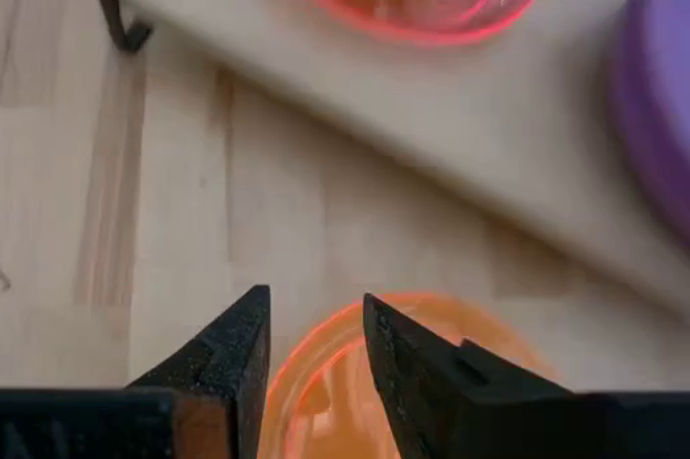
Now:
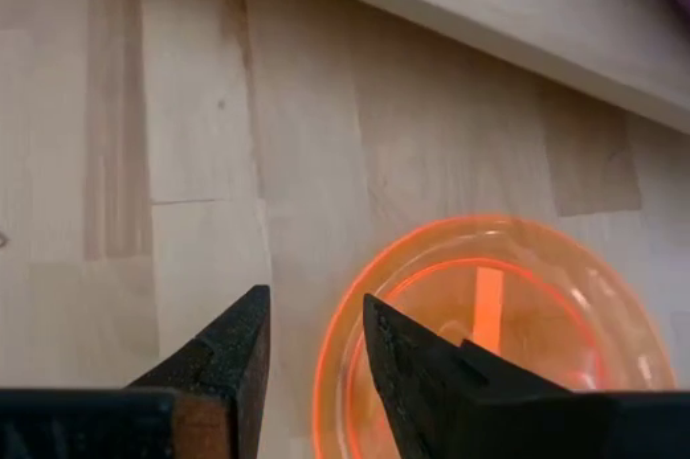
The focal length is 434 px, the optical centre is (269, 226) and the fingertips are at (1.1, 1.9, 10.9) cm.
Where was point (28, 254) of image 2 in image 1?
[26, 297]
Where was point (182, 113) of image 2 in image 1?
[169, 186]
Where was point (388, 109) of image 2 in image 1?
[348, 198]
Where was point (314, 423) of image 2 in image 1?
out of view
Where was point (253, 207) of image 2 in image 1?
[222, 268]
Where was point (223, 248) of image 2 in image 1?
[192, 301]
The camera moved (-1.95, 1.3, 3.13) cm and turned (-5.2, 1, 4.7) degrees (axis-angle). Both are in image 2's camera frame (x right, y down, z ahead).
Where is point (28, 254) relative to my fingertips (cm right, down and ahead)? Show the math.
Same point in image 1: (26, 297)
Lens distortion: small
With the camera's turn undone = (26, 297) rotated by (5.2, -1, -4.7) degrees = (24, 277)
Shift in y = 277 - 254 = 23 px
Pixels from centre = 277 - 226 = 51 px
Depth = (focal length * move down - pixels from centre * move ahead) / shift = (434 * 1.3 - 51 * 3.13) / 23 = (564.2 - 159.63) / 23 = 404.57 / 23 = 17.6 cm
Right of the camera = (x - centre x) * depth / focal length = (28 - 269) * 17.6 / 434 = -9.8 cm
Down from the camera = (y - centre y) * depth / focal length = (254 - 226) * 17.6 / 434 = 1.1 cm
From the fingertips = (right, down, depth) - fingertips = (-9.8, 1.1, 17.6) - (1.1, 1.9, 10.9) = (-10.9, -0.8, 6.7) cm
Between the fingers? no
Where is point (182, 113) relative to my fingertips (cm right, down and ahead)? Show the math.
Same point in image 1: (169, 186)
Lens distortion: small
With the camera's turn undone = (169, 186) rotated by (5.2, -1, -4.7) degrees = (155, 154)
Shift in y = 154 - 113 = 41 px
Pixels from centre = 154 - 226 = -72 px
Depth = (focal length * move down - pixels from centre * move ahead) / shift = (434 * 1.3 - (-72) * 3.13) / 41 = (564.2 - (-225.36)) / 41 = 789.56 / 41 = 19.3 cm
Right of the camera = (x - centre x) * depth / focal length = (182 - 269) * 19.3 / 434 = -3.9 cm
Down from the camera = (y - centre y) * depth / focal length = (113 - 226) * 19.3 / 434 = -5.0 cm
From the fingertips = (right, down, depth) - fingertips = (-3.9, -5.0, 19.3) - (1.1, 1.9, 10.9) = (-5.0, -6.9, 8.4) cm
Between the fingers? no
